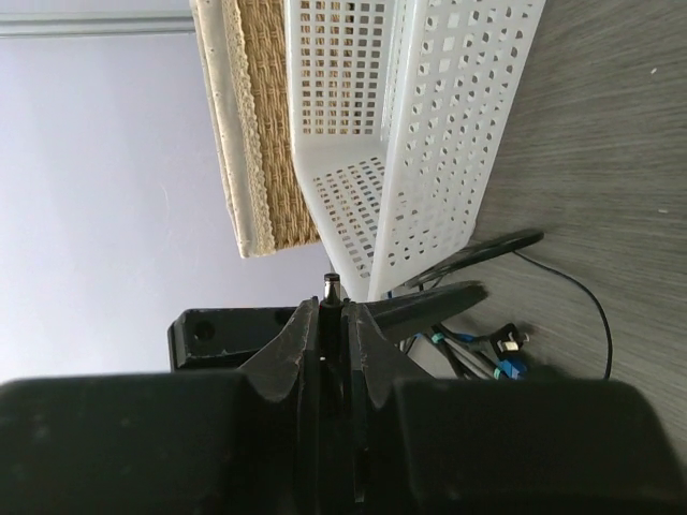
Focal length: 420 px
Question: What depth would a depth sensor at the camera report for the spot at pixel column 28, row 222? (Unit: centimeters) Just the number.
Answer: 75.5

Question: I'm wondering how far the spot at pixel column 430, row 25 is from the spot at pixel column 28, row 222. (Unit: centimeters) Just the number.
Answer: 83.5

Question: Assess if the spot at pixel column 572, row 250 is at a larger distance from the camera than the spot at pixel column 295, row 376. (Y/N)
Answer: Y

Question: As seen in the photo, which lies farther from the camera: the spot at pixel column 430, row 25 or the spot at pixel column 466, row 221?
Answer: spot at pixel column 466, row 221

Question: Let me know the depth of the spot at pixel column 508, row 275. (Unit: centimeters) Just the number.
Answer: 31.7

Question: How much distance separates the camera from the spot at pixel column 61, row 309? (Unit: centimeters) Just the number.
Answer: 80.2

